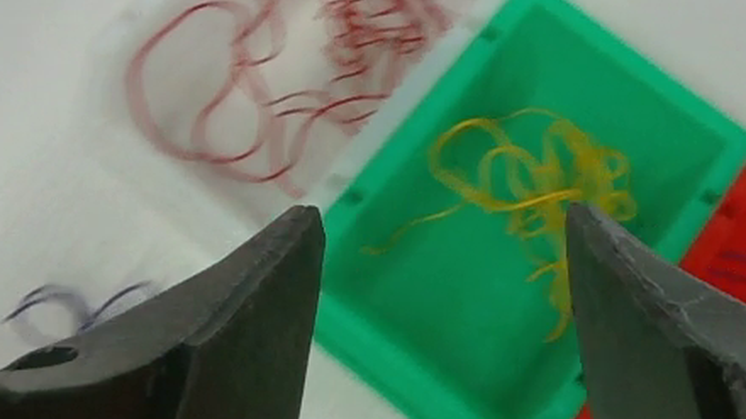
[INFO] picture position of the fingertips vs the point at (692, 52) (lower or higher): lower
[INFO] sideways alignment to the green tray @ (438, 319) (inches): left by 0.1
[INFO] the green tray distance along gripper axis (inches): 2.8
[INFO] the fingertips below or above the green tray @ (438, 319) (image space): above
